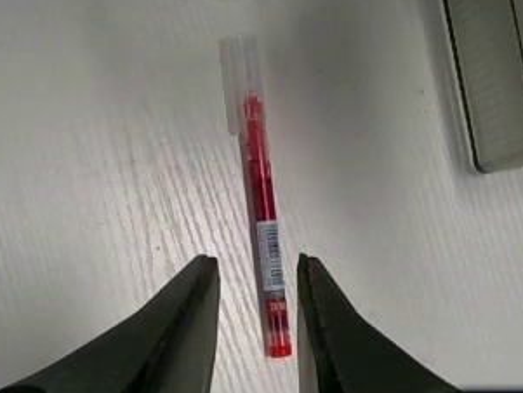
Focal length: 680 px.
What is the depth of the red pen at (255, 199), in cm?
30.3
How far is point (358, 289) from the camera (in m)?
0.311
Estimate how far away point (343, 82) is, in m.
0.322
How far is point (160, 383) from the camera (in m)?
0.089
